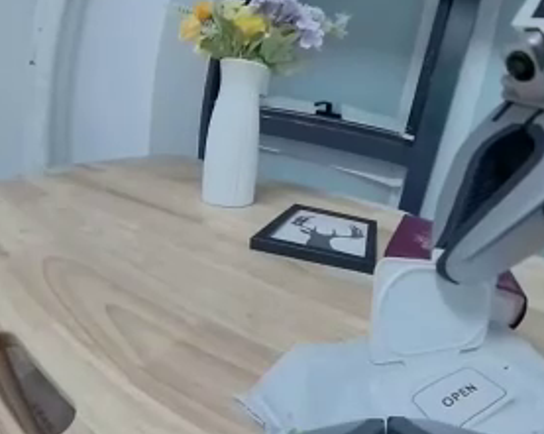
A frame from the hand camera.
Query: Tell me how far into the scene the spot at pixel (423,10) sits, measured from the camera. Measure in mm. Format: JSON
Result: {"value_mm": 921}
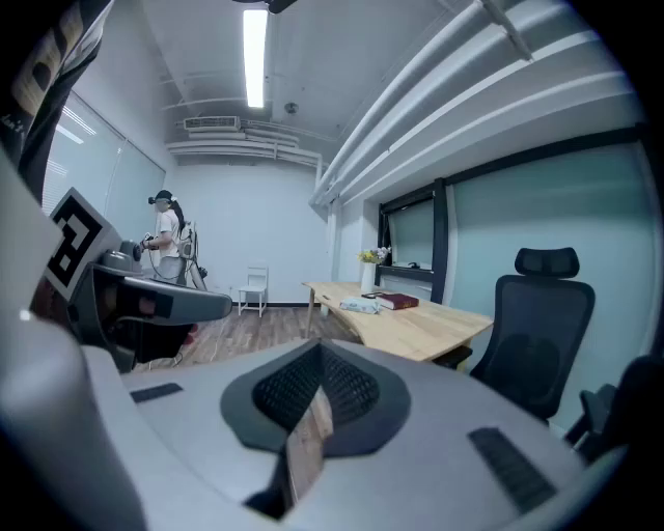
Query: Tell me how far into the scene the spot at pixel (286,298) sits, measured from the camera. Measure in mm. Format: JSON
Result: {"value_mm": 2792}
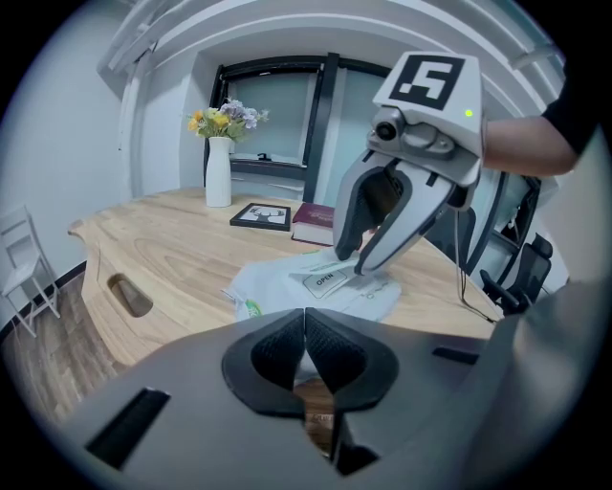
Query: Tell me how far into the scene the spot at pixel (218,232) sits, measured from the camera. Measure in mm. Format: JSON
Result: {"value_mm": 299}
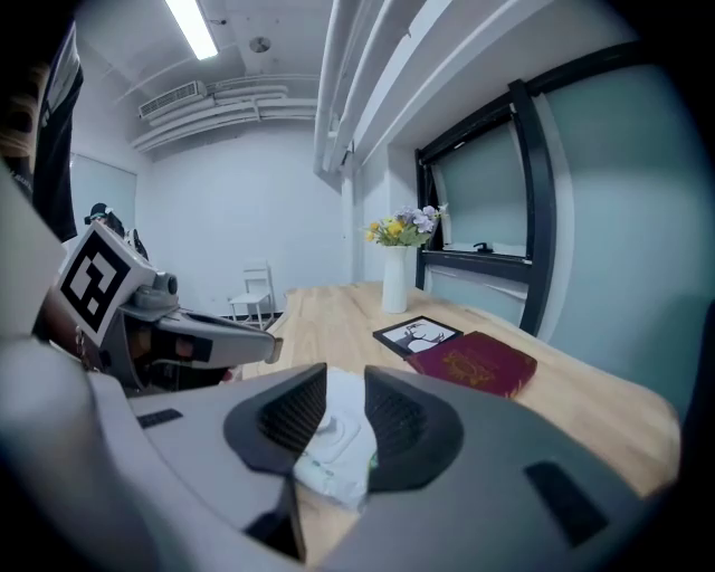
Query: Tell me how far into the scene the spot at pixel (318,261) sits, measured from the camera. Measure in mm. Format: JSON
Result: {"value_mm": 2211}
